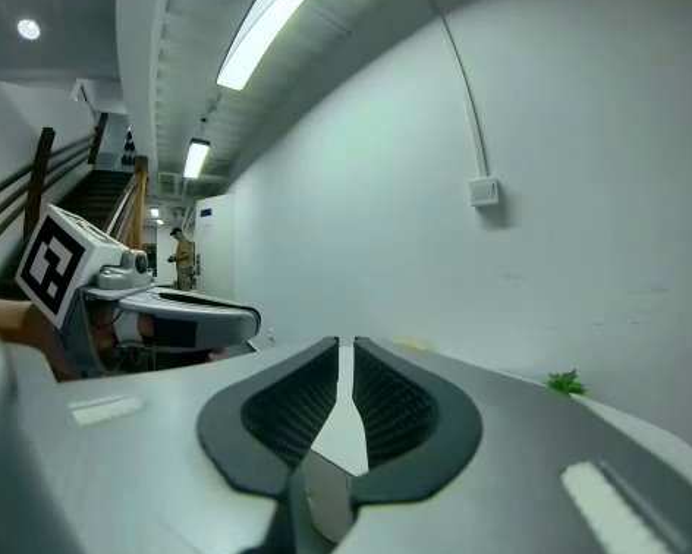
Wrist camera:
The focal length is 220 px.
Operator: From where the camera stands, is the spot at pixel <241, 116> or the spot at pixel <248, 326> closer?
Robot: the spot at pixel <248, 326>
Operator: How much farther from the viewer is the spot at pixel <183, 159> than the spot at pixel <503, 204>?
Robot: 2.02 meters
Operator: how far the spot at pixel <313, 97> from the spot at pixel <183, 159>
Robot: 2.65 meters
Operator: How far is the spot at pixel <503, 204> to the spot at pixel <142, 194>?
Robot: 3.47 meters
Operator: I want the one farther from the camera, the spot at pixel <142, 194> or the spot at pixel <230, 166>.
Robot: the spot at pixel <230, 166>
